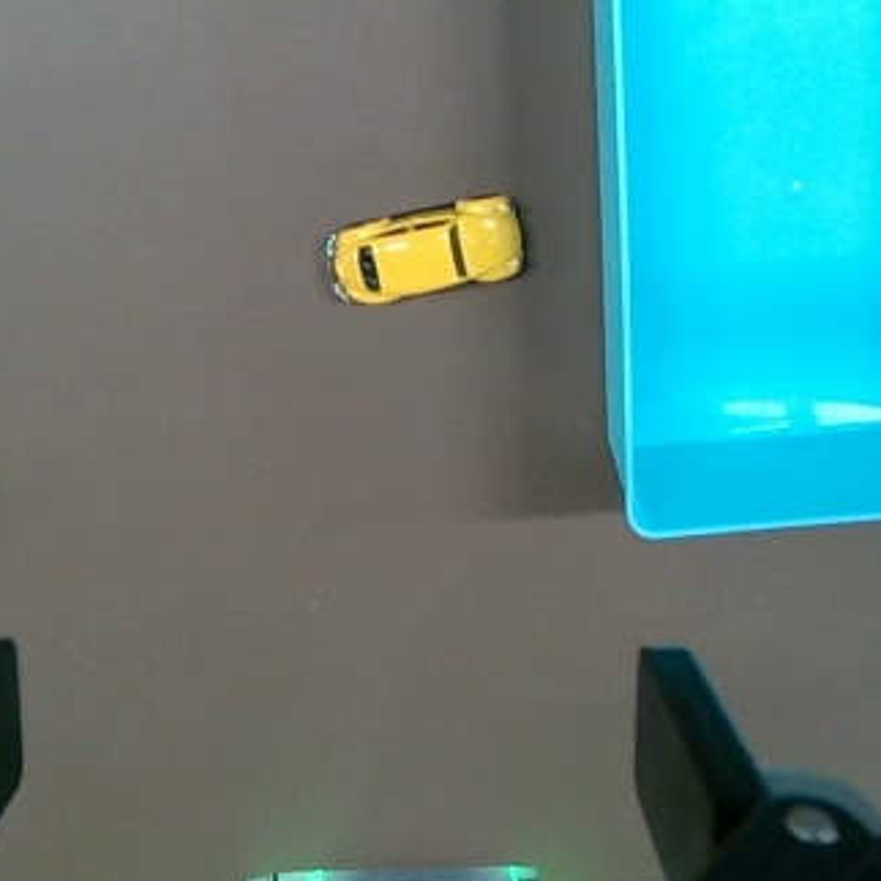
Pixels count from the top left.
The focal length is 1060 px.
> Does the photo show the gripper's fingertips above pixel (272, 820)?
Yes.
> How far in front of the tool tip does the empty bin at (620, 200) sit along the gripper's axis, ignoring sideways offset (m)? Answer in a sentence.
Ignoring sideways offset, the empty bin at (620, 200) is ahead of the fingertips along the gripper's axis by 0.346 m.
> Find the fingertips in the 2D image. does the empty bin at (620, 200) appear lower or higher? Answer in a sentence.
The empty bin at (620, 200) is higher in the 2D image.
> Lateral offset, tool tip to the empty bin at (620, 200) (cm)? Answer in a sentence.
To line the gripper up with the empty bin at (620, 200), it needs to move 11.5 cm to the right.
